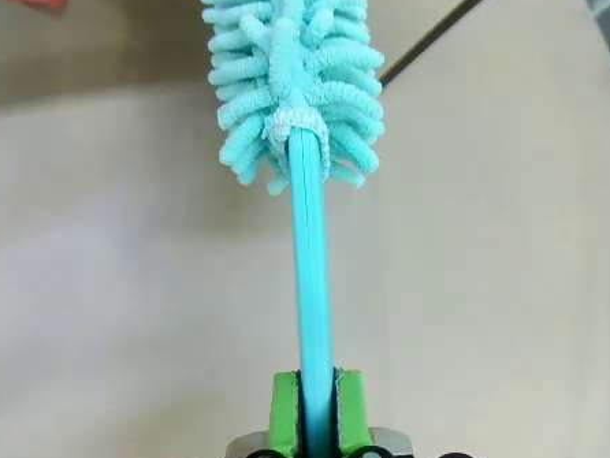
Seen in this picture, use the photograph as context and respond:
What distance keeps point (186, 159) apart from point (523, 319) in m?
0.289

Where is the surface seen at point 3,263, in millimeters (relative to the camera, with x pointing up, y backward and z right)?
(-17, -249, -173)

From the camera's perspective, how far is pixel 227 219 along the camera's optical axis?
0.305 m

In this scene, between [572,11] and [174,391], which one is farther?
[572,11]

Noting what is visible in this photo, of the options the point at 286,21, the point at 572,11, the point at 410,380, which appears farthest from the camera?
the point at 572,11

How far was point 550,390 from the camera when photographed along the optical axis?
37.5 centimetres

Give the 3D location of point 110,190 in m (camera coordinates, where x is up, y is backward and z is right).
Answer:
(0.024, -0.282, -0.116)

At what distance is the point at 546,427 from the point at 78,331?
0.369m

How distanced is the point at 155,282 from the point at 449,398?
0.220m

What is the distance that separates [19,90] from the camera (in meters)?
0.272

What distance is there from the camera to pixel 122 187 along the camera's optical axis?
0.285 meters

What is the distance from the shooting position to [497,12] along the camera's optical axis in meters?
0.455

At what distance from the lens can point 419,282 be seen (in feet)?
1.137

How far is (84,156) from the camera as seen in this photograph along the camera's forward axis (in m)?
0.280

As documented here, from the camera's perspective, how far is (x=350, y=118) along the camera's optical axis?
16.1 cm

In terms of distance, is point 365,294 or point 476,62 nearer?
point 365,294

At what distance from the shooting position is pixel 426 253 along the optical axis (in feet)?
1.161

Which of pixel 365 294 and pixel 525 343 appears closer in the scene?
pixel 365 294

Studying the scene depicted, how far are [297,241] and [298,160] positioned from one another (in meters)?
0.024

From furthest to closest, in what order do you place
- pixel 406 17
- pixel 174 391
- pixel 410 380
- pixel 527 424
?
1. pixel 406 17
2. pixel 527 424
3. pixel 410 380
4. pixel 174 391

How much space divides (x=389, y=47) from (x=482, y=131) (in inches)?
4.21

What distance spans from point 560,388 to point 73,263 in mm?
394

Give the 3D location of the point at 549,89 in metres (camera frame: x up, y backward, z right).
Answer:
(0.147, -0.459, 0.251)
